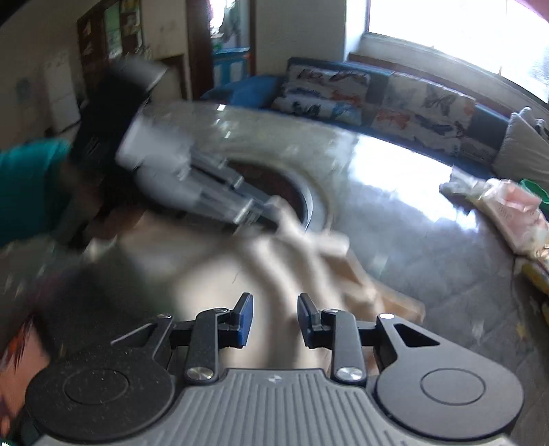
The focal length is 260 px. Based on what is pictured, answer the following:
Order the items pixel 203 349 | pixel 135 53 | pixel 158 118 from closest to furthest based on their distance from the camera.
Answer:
pixel 203 349
pixel 158 118
pixel 135 53

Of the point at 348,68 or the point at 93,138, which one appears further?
the point at 348,68

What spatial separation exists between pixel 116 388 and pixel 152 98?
3.571 m

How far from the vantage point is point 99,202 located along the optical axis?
0.549 ft

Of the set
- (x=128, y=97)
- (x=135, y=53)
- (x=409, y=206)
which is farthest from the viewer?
(x=135, y=53)

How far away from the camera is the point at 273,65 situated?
71.79 inches

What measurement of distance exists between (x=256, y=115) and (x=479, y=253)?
0.529 metres

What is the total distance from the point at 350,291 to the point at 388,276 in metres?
0.066

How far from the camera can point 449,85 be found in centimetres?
140.8

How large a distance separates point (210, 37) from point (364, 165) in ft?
9.411

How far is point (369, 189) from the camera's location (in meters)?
0.334

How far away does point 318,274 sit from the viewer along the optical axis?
19.5 centimetres

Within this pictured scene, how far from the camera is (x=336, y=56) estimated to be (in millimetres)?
1556

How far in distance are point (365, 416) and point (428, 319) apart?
198 millimetres

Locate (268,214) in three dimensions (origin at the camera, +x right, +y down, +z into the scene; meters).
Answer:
(-0.005, -0.021, 0.238)

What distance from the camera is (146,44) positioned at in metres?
2.175

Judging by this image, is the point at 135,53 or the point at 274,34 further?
the point at 135,53

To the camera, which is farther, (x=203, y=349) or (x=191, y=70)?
(x=191, y=70)

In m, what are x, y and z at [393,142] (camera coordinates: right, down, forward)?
(0.709, -0.567, 1.330)

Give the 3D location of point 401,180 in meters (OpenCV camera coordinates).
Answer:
(0.200, -0.089, 0.358)

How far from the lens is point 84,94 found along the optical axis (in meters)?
3.130

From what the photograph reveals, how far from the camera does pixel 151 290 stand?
201 millimetres

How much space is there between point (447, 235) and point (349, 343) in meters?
0.280
